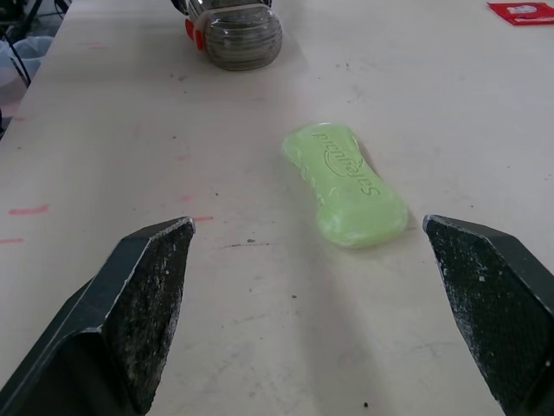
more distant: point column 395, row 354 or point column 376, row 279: point column 376, row 279
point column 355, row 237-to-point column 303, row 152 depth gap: 4 centimeters
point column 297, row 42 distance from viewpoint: 35 centimeters
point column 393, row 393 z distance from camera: 15 centimeters
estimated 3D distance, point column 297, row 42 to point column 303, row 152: 20 centimeters
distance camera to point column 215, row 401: 14 centimeters
